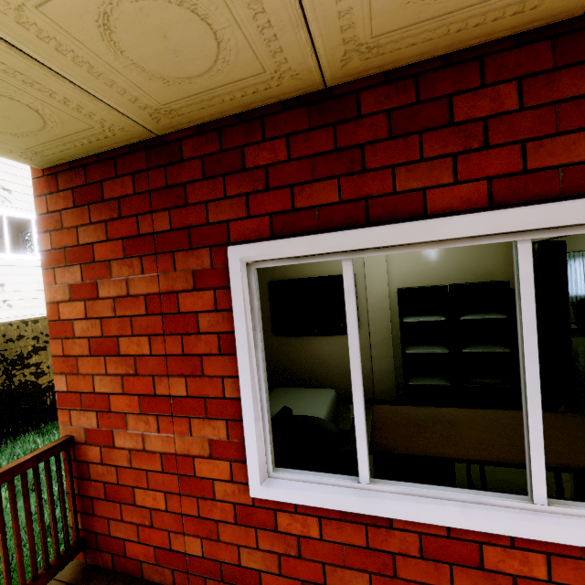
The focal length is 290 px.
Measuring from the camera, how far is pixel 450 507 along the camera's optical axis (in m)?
1.35

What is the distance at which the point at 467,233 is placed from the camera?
1261 mm

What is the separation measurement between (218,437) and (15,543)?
1.38 metres

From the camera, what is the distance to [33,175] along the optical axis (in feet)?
6.71

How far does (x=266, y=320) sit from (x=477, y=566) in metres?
3.70

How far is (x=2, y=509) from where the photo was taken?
1.68m

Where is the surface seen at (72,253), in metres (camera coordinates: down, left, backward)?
(-0.26, 1.48, -1.98)

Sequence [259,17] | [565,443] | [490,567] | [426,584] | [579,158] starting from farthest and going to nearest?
1. [565,443]
2. [426,584]
3. [490,567]
4. [579,158]
5. [259,17]

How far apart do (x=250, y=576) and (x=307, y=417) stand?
926mm

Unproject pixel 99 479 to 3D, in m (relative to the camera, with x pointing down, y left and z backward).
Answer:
(1.29, 1.33, -2.02)

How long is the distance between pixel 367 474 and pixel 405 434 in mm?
612

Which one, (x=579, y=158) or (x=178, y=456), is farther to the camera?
(x=178, y=456)

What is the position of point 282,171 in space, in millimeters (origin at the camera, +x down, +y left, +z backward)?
(-626, 50, -1511)

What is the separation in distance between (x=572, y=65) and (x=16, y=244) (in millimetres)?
15175

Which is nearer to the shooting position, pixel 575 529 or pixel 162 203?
pixel 575 529

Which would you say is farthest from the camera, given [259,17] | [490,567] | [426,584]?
[426,584]

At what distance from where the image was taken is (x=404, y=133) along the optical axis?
1331mm

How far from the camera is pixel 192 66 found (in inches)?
47.7

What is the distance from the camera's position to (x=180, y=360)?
1.76m

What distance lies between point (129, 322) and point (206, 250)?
72 cm

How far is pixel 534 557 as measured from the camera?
4.17 ft

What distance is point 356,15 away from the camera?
3.43 ft

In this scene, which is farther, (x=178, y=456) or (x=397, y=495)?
(x=178, y=456)
